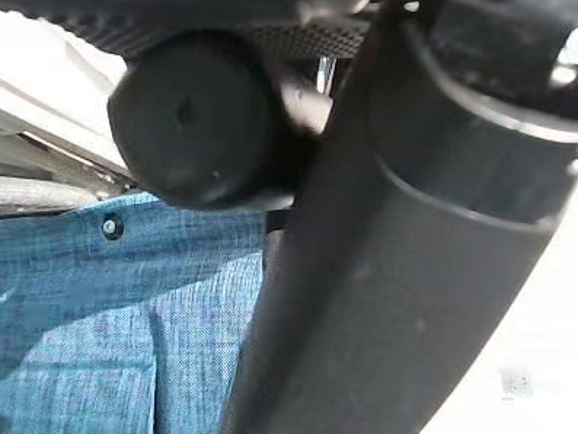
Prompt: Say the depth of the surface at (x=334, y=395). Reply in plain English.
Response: Approximately 7.5 cm.

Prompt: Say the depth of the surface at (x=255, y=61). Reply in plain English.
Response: Approximately 6.4 cm.

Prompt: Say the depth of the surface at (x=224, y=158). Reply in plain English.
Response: Approximately 6.7 cm.

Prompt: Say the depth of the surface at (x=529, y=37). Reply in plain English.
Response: Approximately 5.2 cm.

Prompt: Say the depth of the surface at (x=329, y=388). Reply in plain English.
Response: Approximately 7.4 cm.

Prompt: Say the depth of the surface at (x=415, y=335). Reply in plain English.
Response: Approximately 6.7 cm.

